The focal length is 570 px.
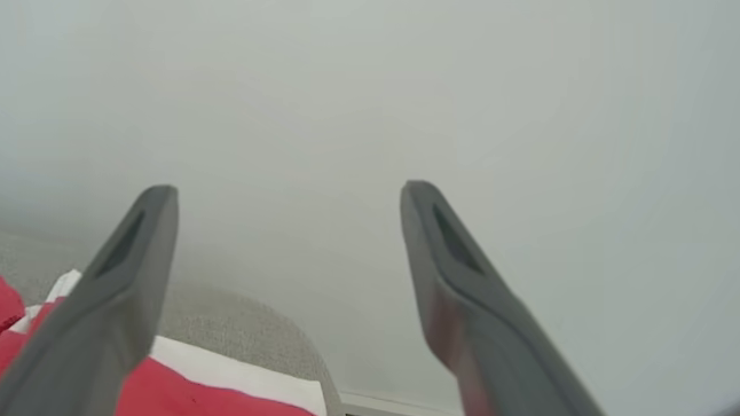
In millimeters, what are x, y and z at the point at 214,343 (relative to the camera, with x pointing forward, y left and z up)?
(339, 94, -82)

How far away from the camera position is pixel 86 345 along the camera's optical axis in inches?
2.77

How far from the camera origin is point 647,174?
0.499 m

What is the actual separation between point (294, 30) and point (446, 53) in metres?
0.108

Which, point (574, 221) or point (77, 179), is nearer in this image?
point (77, 179)

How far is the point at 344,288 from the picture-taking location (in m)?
0.528

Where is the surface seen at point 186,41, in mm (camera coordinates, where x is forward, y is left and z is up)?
(361, 122, 111)

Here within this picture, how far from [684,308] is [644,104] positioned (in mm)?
273

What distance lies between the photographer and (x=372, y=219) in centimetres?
48.2

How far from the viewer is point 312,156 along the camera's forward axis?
434 mm

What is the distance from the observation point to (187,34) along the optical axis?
35.8 cm

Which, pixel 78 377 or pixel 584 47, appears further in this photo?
pixel 584 47

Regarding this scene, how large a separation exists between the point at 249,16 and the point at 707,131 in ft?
1.241

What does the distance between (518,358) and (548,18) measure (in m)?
0.370

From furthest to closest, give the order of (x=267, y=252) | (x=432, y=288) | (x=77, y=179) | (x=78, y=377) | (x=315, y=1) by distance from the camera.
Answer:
(x=267, y=252) → (x=77, y=179) → (x=315, y=1) → (x=432, y=288) → (x=78, y=377)

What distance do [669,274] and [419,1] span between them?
0.390m

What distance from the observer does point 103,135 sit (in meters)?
0.393

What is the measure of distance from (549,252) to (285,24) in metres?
0.324

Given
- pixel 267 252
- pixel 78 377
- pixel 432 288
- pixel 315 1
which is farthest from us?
pixel 267 252

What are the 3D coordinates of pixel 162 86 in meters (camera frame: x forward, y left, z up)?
(0.377, 0.144, 0.085)

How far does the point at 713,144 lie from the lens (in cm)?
49.1

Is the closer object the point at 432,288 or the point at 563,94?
the point at 432,288

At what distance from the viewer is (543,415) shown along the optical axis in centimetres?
6.9
